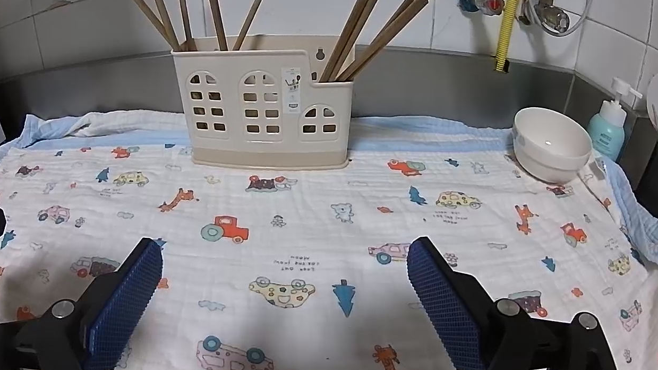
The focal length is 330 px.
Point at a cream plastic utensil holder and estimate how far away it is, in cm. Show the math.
Pixel: (257, 106)
Endpoints: (182, 102), (351, 102)
Size in the image = 351 − 182 = 169 px
True size ≈ 18.7 cm
Depth = focal length × true size / size in the image = 330 × 18.7 / 169 = 36.5 cm
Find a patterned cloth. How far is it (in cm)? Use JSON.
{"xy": [284, 350], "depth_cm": 19.6}
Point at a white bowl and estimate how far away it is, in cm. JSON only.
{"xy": [553, 154], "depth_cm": 29.3}
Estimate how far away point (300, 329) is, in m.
0.210
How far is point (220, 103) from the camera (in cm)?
34.6
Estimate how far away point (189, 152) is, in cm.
41.9
